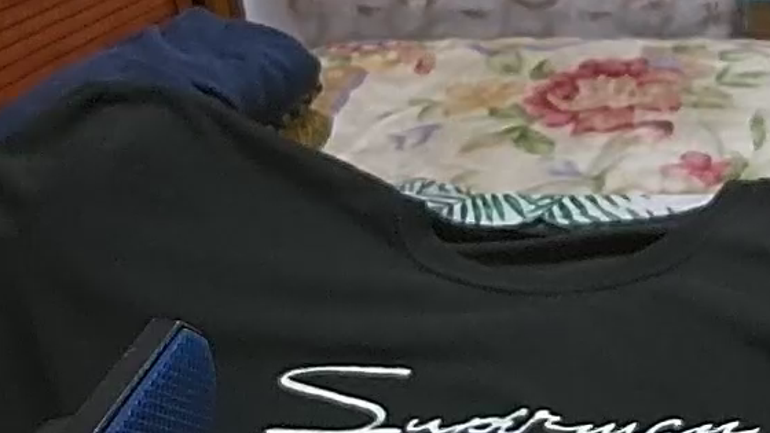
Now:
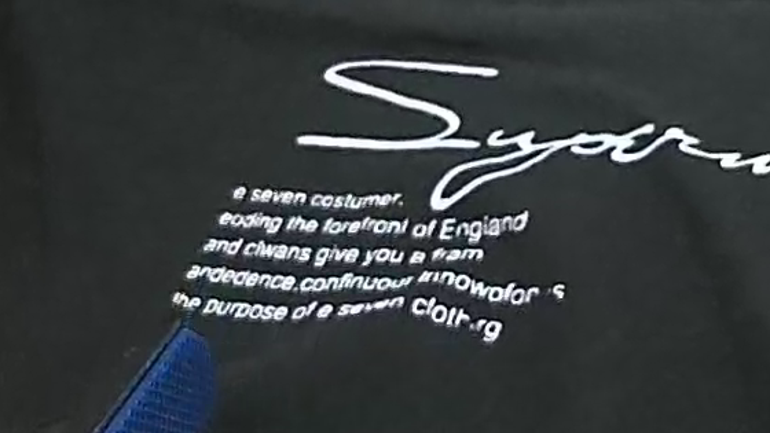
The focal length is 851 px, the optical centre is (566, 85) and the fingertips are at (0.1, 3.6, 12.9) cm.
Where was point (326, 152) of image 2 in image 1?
out of view
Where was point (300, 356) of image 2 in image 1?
out of view
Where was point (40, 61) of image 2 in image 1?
[60, 375]
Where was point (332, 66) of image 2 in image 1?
[285, 373]
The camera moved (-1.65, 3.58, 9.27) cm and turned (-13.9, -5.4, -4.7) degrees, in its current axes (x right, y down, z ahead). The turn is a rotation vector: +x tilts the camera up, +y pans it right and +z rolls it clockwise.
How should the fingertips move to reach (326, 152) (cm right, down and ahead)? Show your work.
Same point in image 1: out of view, so can't triangulate
Depth ≈ 24.7 cm
Right of the camera ≈ -7.2 cm
Down from the camera ≈ 2.0 cm
Offset = (right, down, depth) - fingertips = (-7.2, 2.0, 24.7) - (0.1, 3.6, 12.9) = (-7.3, -1.6, 11.8) cm
Between the fingers? no
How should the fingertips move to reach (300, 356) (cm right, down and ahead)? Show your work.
Same point in image 1: out of view, so can't triangulate
Depth ≈ 18.3 cm
Right of the camera ≈ -6.2 cm
Down from the camera ≈ 6.3 cm
Offset = (right, down, depth) - fingertips = (-6.2, 6.3, 18.3) - (0.1, 3.6, 12.9) = (-6.3, 2.7, 5.4) cm
Between the fingers? no
